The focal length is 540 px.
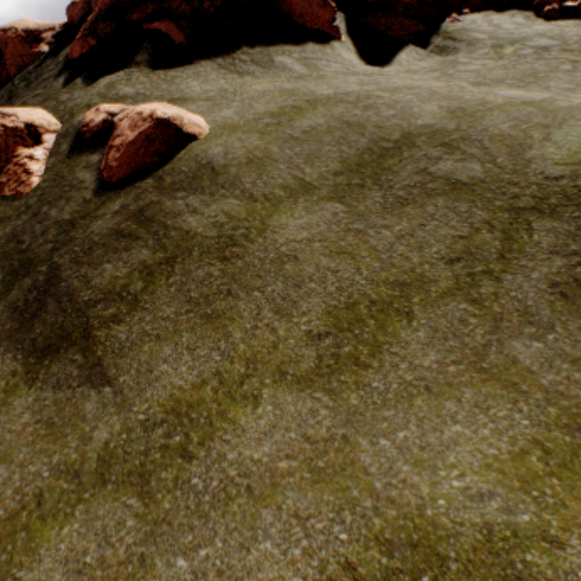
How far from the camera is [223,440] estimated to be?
778 cm

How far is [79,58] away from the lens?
68.0 ft

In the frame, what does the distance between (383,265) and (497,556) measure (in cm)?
516

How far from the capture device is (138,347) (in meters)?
9.29

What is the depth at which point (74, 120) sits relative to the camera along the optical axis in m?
16.7

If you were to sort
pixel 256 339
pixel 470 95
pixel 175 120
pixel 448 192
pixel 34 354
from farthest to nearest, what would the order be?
pixel 470 95 > pixel 175 120 > pixel 448 192 > pixel 34 354 > pixel 256 339

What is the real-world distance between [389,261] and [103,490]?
20.4 ft

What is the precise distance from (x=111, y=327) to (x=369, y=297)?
185 inches

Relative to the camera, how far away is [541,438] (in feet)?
25.3

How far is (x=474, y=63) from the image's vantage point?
20.7 m

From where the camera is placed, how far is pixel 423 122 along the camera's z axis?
1359 cm

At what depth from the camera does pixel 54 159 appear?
15.6 m

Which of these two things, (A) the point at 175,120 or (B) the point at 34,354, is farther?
(A) the point at 175,120

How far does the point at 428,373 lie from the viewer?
862 cm

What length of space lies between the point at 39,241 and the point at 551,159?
1178 centimetres

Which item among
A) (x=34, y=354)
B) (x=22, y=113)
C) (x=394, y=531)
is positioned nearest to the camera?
(x=394, y=531)

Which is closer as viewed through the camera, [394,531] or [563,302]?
[394,531]

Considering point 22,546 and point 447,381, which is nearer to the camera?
point 22,546

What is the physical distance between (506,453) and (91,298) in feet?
24.5

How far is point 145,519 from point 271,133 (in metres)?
9.64

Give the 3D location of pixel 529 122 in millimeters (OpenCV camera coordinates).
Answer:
(5542, -4017, 12974)

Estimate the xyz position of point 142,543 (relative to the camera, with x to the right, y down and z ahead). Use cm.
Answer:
(-185, 305, 682)

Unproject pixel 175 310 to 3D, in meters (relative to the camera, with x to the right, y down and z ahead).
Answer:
(-2.13, 0.34, 9.79)
